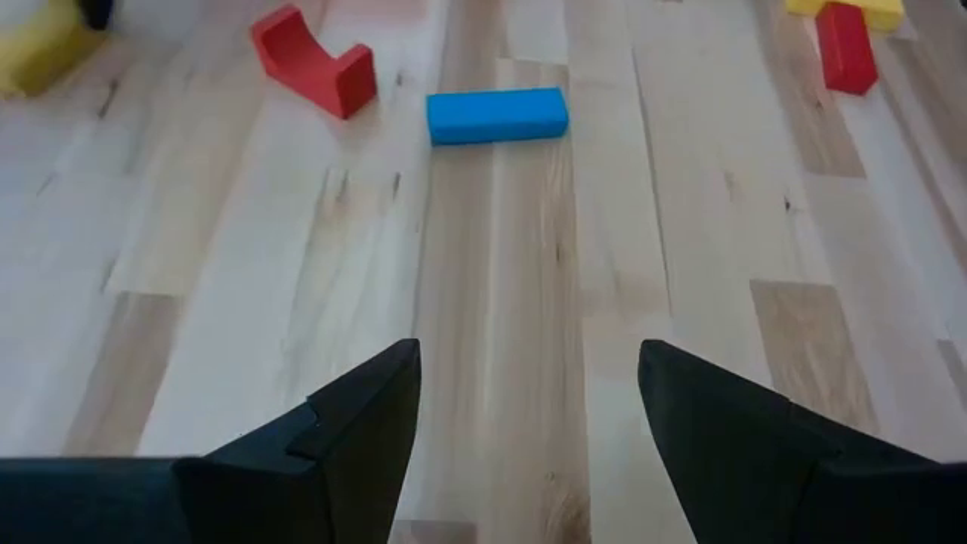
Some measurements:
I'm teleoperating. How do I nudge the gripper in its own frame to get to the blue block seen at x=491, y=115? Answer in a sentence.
The gripper-frame move from the fingertips to the blue block seen at x=491, y=115 is 0.9 cm left, 4.7 cm up and 18.0 cm forward.
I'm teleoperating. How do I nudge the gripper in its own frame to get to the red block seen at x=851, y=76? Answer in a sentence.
The gripper-frame move from the fingertips to the red block seen at x=851, y=76 is 22.2 cm right, 7.1 cm up and 24.1 cm forward.
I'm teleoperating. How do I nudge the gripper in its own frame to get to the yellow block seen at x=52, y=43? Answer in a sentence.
The gripper-frame move from the fingertips to the yellow block seen at x=52, y=43 is 24.5 cm left, 8.5 cm up and 19.0 cm forward.
